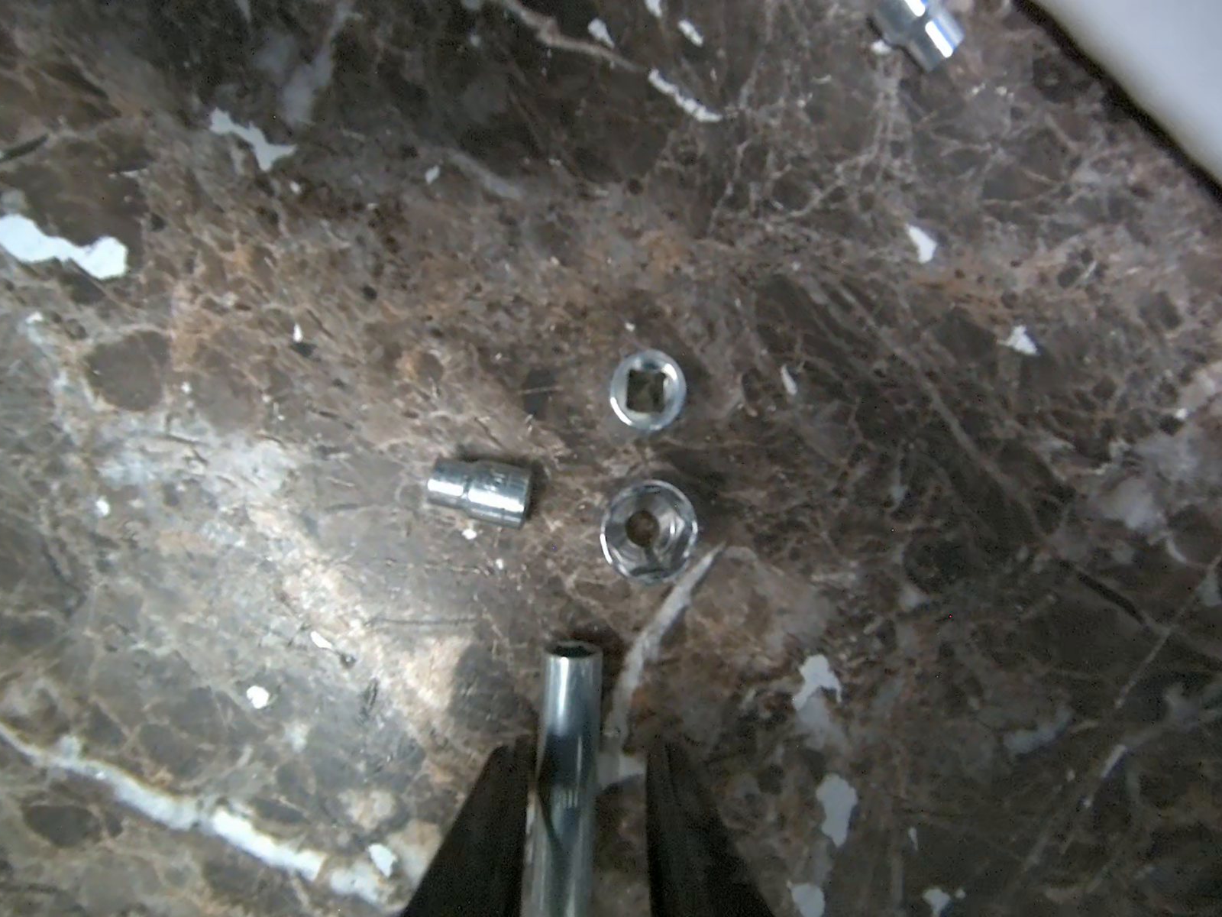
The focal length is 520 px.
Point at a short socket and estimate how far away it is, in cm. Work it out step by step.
Pixel: (488, 488)
Endpoints: (429, 478), (529, 500)
Size in pixels = √((529 - 429)² + (500 - 478)²) = 102 px
True size ≈ 1.9 cm
Distance = focal length × true size / size in pixels = 520 × 1.9 / 102 = 9.7 cm
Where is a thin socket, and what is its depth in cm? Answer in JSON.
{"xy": [559, 880], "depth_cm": 9.5}
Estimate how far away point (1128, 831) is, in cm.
10.6
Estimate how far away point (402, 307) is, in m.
0.105
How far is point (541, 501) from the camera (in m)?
0.105
